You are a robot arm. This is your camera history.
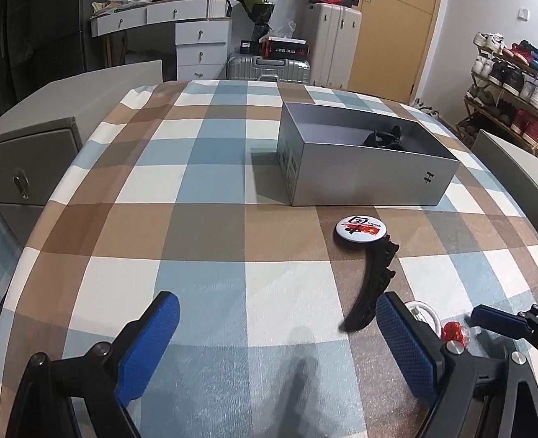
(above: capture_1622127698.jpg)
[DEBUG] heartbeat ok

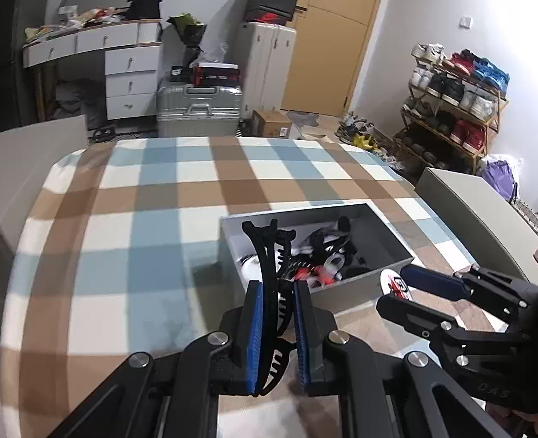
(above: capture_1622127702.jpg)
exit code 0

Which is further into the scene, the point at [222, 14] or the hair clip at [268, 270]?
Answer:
point at [222, 14]
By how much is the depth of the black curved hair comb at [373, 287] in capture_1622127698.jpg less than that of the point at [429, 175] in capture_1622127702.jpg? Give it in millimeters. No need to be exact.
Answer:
340
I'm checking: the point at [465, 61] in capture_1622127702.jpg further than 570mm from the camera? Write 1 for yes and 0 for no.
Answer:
1
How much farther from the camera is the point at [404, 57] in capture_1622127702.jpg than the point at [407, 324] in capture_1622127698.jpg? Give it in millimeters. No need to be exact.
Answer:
1547
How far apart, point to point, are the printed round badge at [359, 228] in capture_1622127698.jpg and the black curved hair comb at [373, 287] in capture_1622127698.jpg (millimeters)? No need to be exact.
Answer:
54
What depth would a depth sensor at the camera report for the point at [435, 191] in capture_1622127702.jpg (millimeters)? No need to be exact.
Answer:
491
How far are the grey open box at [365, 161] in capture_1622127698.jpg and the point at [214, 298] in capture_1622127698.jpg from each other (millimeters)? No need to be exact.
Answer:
160
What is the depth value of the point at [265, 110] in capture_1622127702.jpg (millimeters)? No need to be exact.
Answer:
1615
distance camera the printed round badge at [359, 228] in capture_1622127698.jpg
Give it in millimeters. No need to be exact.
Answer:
202
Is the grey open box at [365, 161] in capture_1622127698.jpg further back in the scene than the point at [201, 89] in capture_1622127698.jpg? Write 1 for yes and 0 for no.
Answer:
0
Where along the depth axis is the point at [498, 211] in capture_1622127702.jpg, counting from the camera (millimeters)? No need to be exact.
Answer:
446
